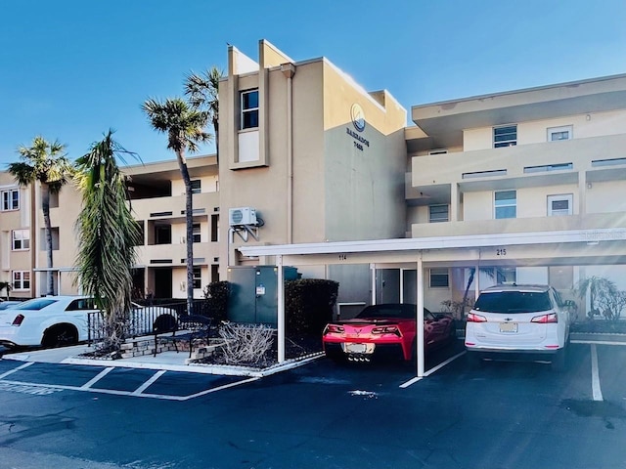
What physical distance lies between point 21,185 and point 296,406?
27.4 metres

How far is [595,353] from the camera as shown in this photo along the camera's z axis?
41.2 ft

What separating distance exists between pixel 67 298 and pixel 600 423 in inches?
529

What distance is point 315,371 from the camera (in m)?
10.8

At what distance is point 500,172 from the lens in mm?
19969

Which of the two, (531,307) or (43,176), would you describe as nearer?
(531,307)

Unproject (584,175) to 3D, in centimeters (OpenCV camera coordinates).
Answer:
(913, -199, 1834)

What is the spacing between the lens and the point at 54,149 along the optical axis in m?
29.8

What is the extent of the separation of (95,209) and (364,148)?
37.0ft

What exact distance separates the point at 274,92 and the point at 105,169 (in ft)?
25.6

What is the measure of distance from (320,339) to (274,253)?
4446 millimetres

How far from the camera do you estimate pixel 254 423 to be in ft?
23.4

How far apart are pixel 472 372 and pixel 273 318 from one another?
24.9 feet

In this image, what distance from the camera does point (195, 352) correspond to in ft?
39.5

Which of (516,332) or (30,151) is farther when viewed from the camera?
(30,151)

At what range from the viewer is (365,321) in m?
11.2

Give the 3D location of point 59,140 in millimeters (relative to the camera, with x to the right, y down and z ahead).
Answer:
(-13892, -5166, 29844)

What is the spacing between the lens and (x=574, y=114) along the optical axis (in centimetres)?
2030

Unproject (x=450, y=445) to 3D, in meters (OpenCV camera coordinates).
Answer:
(1.53, 2.35, 6.07)

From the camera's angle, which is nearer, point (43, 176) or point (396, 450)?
point (396, 450)

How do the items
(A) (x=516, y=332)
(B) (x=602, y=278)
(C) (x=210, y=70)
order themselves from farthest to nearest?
(C) (x=210, y=70) > (B) (x=602, y=278) > (A) (x=516, y=332)

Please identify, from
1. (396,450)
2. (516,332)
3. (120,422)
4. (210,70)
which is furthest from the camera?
(210,70)

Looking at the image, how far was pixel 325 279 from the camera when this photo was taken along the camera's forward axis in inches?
677
